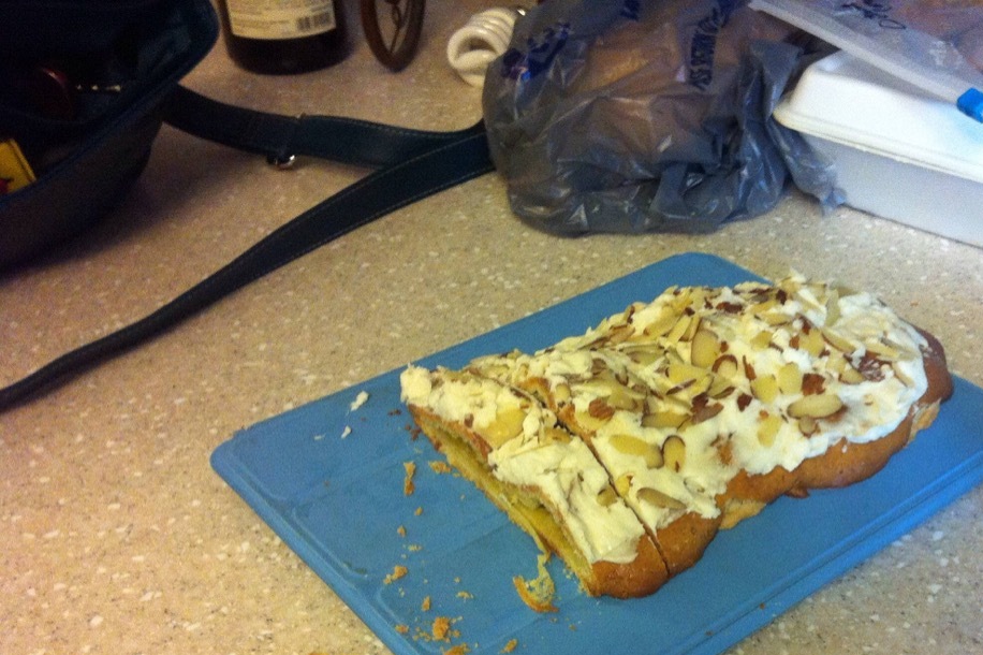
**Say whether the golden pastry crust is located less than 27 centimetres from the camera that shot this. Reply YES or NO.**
NO

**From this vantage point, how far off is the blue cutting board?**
60.8 centimetres

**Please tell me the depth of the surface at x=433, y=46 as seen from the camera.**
107.0 centimetres

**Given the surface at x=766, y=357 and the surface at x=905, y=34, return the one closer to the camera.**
the surface at x=766, y=357

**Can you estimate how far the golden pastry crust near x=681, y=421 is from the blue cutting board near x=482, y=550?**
10.5 centimetres

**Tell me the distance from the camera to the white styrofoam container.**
78.1 centimetres

